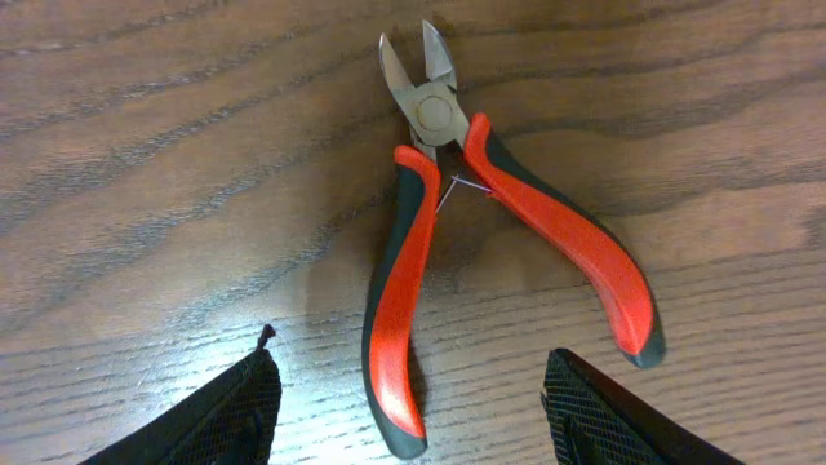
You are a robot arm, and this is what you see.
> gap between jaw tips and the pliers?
0.053 meters
